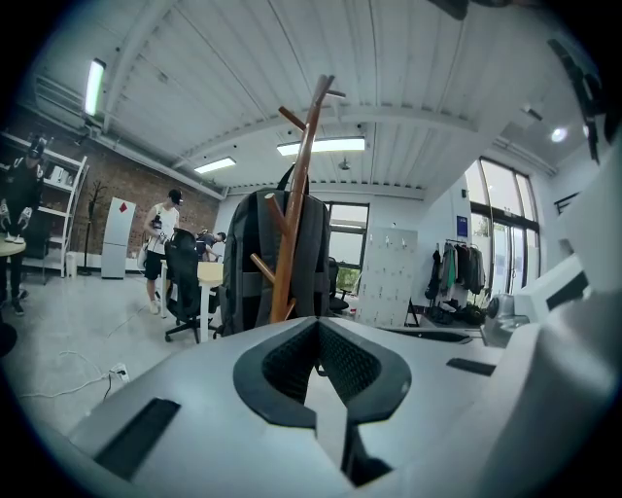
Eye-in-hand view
### Compare the depth of the surface at (375, 222) and the backpack. Which is farther?
The surface at (375, 222).

### Along the viewing direction, how far away is the rack at (296, 198)?
0.29 m.

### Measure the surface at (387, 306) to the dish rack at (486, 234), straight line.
No dish rack in this image.

